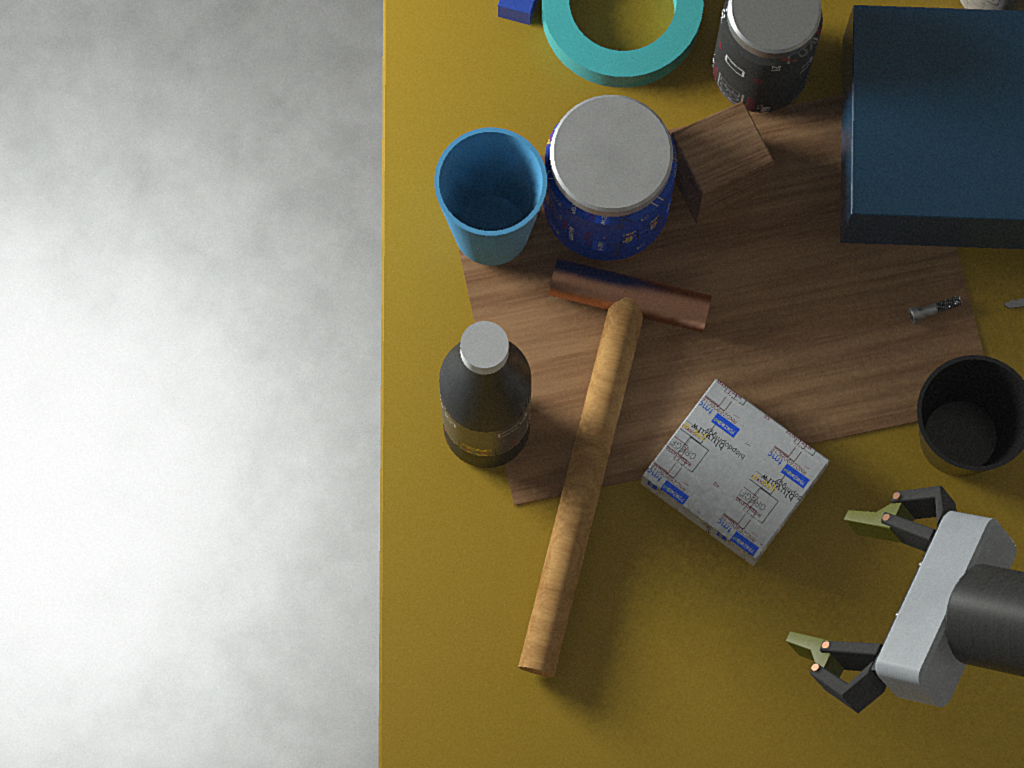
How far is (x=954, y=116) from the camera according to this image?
6.943 feet

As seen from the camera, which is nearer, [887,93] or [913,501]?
[913,501]

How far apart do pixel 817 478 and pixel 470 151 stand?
1.067 ft

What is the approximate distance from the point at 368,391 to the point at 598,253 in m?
0.930

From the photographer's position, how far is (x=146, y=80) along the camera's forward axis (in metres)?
3.121

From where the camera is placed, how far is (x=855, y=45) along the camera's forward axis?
83.77 inches

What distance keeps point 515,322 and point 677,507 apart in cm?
17.3

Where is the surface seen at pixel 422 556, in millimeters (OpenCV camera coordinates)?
(-61, 118, 2120)

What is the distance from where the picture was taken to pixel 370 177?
10.163 ft

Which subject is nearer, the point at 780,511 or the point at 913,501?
the point at 913,501

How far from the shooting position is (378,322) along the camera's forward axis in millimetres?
3063

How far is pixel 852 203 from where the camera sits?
82.75 inches

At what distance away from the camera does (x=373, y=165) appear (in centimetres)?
310.1

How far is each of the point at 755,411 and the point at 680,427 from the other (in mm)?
53

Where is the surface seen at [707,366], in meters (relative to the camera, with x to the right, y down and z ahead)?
(0.136, -0.012, 2.149)

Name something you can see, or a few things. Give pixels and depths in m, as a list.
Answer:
- bottle (485,397): 1.971 m
- cup (971,415): 2.138 m

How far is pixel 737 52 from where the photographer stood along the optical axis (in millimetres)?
2092

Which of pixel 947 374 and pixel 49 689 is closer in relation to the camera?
pixel 947 374
